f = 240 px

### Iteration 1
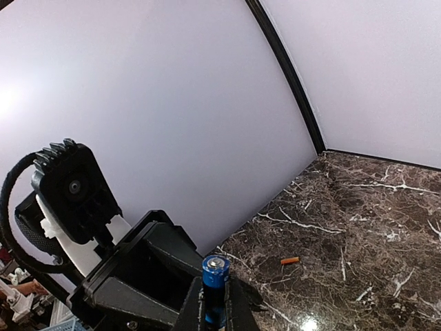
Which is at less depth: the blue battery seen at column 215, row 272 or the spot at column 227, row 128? That would be the blue battery seen at column 215, row 272.

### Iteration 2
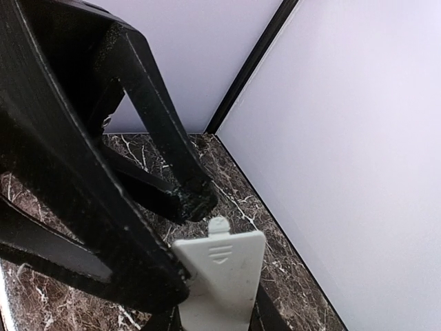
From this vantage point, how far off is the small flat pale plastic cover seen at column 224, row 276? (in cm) Approximately 6.5 centimetres.
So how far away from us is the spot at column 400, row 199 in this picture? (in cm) I'd say 43.7 centimetres.

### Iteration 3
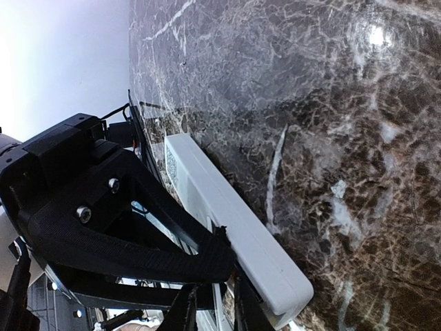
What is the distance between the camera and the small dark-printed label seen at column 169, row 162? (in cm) About 17.3 centimetres from the camera.
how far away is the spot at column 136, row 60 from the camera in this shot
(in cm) It's roughly 43.5 centimetres from the lens.
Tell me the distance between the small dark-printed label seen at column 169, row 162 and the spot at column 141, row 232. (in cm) roughly 6.1 centimetres
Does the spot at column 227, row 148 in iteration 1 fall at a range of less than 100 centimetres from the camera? yes
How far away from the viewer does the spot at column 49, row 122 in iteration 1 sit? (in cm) The depth is 48.6 centimetres.
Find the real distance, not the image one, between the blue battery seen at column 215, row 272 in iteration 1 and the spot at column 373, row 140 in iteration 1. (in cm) I get 73.6 centimetres.
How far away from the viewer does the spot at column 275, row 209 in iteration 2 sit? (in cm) That's 71.3 centimetres.
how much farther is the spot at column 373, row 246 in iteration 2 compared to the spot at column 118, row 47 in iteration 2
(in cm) It's 41.4 centimetres deeper.
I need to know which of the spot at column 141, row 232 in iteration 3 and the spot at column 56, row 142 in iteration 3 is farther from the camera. The spot at column 141, row 232 in iteration 3, I'd say.
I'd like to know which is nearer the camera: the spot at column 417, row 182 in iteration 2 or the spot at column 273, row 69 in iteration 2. The spot at column 417, row 182 in iteration 2 sits closer.
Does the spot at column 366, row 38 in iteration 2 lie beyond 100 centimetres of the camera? no
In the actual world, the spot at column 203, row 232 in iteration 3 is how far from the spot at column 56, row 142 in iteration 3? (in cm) I get 7.4 centimetres.
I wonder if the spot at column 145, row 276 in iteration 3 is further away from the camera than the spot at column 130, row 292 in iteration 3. no
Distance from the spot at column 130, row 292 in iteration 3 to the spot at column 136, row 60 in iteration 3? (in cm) Approximately 45.0 centimetres.
